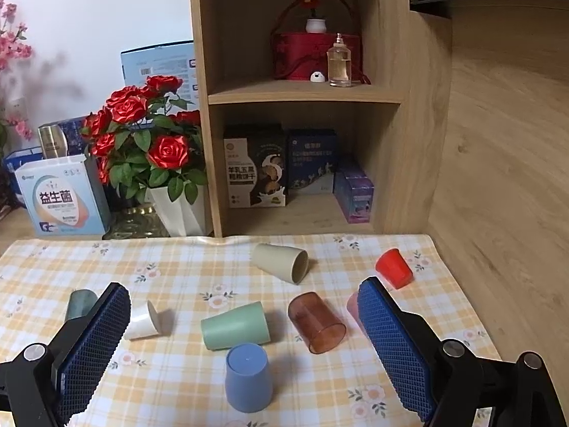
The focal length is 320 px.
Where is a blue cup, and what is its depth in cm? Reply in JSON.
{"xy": [247, 377], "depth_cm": 34.4}
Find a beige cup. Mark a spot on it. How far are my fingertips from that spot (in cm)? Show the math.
Where the fingertips would meet: pixel (243, 290), depth ≈ 12.9 cm
Beige cup: pixel (280, 263), depth ≈ 60.9 cm
Ahead = object depth - fingertip depth = 60.9 - 12.9 = 48.0 cm
Right of the fingertips ≈ 7.6 cm
Down from the fingertips ≈ 8.0 cm
Straight-line distance = sqrt(ahead^2 + right^2 + down^2) = sqrt(48.0^2 + 7.6^2 + 8.0^2) = 49.3 cm
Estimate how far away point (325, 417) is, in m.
0.36
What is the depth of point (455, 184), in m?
0.58
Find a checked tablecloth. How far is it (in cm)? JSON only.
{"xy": [170, 415], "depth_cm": 37.9}
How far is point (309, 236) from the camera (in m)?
0.76
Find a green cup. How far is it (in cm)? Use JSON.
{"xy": [236, 326], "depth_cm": 46.7}
